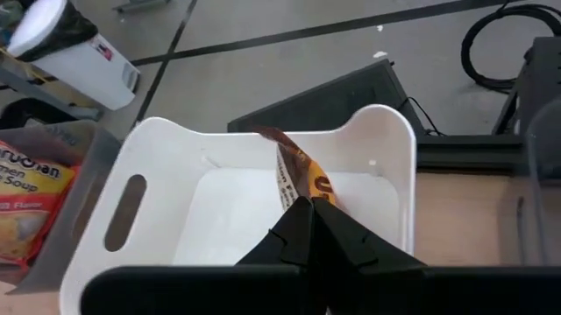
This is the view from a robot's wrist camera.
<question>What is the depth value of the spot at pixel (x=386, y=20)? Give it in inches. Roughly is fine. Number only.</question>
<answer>54</answer>
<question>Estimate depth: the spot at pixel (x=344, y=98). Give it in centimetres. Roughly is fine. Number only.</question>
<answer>69</answer>
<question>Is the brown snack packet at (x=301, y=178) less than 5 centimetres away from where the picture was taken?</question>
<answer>no</answer>
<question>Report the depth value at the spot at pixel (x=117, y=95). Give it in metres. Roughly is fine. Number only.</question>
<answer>1.88</answer>
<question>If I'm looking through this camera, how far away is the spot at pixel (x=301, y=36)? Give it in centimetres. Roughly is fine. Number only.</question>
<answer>156</answer>
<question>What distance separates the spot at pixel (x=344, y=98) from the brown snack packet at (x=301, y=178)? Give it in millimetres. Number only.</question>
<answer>615</answer>
